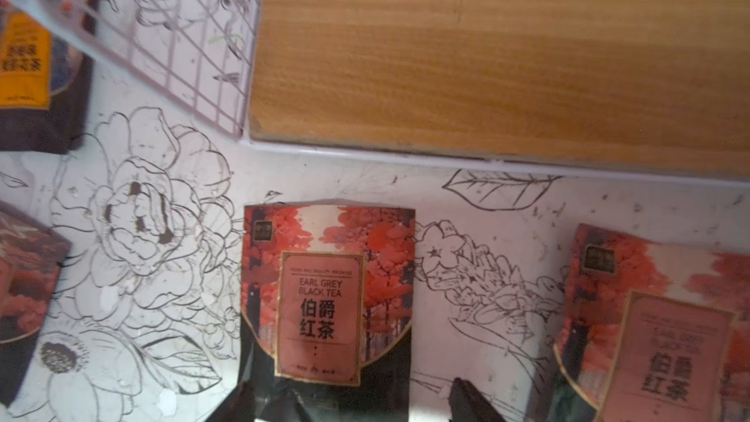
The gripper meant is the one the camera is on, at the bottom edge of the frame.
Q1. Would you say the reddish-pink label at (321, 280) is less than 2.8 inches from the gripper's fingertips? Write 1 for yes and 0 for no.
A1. 1

